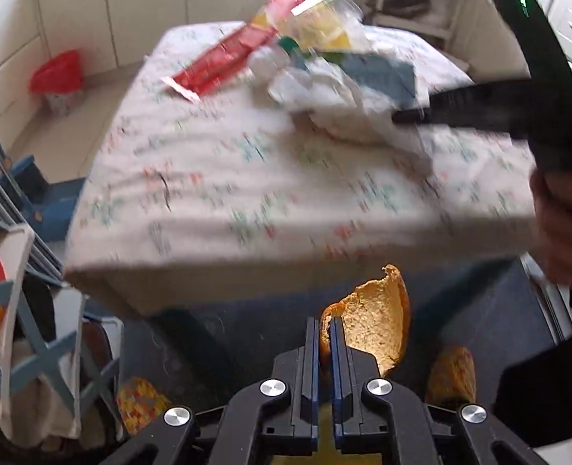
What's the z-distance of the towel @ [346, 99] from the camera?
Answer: 24.1 cm.
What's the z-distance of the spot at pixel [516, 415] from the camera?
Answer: 25.0 cm.
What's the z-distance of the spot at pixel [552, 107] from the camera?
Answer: 9.8 cm.
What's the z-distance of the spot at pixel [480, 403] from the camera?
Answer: 47.6 cm.
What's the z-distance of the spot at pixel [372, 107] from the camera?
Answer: 23.2 cm.
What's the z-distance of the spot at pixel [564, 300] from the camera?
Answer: 51.9 cm.
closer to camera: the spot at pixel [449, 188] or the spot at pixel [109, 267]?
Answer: The spot at pixel [109, 267].
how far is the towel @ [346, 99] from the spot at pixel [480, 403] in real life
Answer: 63.5 cm.
